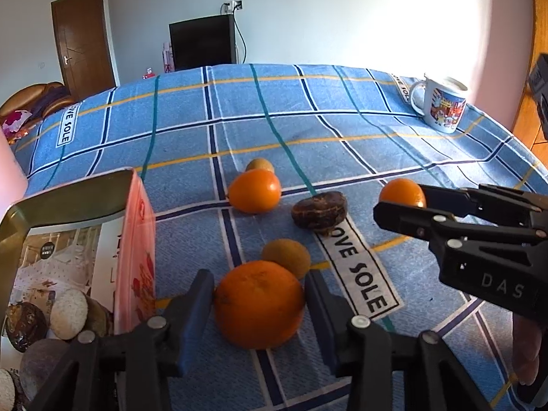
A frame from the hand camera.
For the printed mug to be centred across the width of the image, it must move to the left.
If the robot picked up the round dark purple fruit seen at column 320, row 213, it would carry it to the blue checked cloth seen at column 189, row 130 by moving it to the left in the frame.
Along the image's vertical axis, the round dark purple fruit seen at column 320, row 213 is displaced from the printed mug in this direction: down.
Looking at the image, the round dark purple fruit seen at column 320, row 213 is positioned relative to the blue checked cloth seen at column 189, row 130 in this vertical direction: down.
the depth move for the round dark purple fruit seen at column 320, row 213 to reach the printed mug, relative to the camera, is farther
